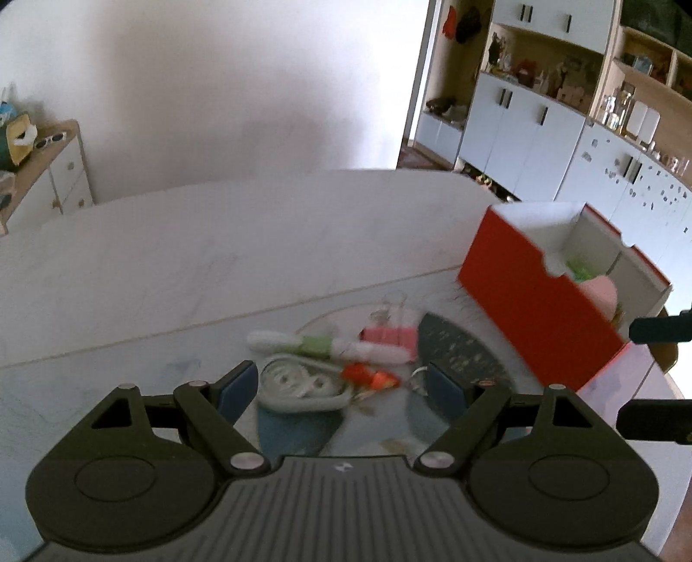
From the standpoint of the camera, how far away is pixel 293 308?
1.026ft

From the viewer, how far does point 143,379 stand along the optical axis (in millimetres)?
227

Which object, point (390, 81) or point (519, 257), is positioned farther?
point (390, 81)

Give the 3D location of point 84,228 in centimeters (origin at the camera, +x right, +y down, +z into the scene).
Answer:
(-38.9, -8.5, 35.3)

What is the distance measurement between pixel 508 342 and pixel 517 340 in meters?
0.012

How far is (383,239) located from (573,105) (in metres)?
2.144

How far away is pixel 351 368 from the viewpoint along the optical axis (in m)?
0.245

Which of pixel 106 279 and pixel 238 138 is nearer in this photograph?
pixel 106 279

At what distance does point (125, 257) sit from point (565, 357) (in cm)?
49.8

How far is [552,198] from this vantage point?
69.83 inches

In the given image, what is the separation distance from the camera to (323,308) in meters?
0.318

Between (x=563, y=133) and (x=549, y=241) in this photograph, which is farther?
(x=563, y=133)

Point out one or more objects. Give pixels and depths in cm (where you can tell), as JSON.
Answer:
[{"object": "table", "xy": [182, 268], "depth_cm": 32.8}, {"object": "white cable coil", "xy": [299, 387]}, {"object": "orange keychain", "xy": [372, 377], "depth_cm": 24.4}, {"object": "pink clip", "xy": [389, 335], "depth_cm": 27.6}]

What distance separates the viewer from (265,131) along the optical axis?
1.026 meters

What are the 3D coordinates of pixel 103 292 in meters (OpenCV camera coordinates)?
(-0.272, 0.008, 0.283)

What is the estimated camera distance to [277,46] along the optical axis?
824mm

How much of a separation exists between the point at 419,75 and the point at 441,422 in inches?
123.02

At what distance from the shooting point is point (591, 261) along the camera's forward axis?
42.2 centimetres
